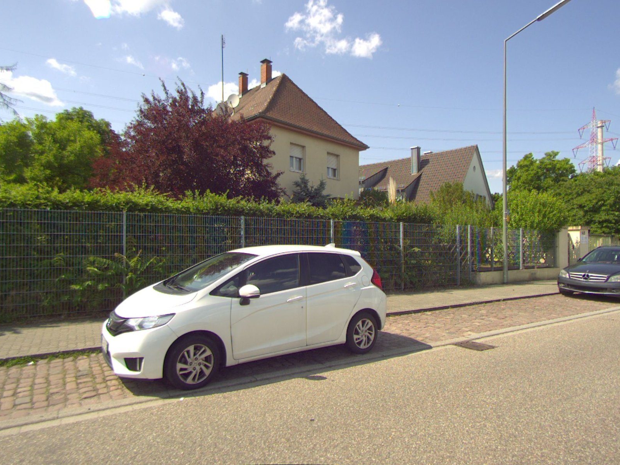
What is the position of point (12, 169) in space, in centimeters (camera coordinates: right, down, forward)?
(-1408, -287, 1737)

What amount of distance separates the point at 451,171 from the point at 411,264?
24280 mm

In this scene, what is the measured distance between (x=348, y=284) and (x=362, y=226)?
661cm

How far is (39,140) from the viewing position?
1918cm

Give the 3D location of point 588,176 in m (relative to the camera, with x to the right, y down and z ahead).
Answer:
(17.25, -3.33, 24.71)

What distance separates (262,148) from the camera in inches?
550

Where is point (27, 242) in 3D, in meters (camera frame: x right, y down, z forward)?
(-5.26, 0.18, 6.83)

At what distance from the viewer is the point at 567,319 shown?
7.85 m

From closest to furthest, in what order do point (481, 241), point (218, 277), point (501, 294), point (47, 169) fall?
point (218, 277)
point (501, 294)
point (481, 241)
point (47, 169)

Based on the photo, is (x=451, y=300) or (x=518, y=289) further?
(x=518, y=289)

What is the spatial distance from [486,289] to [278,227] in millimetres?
6352

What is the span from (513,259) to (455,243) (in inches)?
232

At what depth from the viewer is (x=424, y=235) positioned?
1369cm

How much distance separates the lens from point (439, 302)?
30.1ft

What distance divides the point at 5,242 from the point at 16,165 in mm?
14300

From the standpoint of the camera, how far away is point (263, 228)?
10147 millimetres

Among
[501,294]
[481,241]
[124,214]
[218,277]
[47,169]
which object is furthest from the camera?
[47,169]

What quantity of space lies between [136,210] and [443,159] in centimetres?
3228

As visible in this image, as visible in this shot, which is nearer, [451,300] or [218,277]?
[218,277]

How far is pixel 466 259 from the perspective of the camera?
13.1 metres

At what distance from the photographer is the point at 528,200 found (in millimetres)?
15962

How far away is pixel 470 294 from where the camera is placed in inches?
409

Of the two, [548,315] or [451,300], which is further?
[451,300]
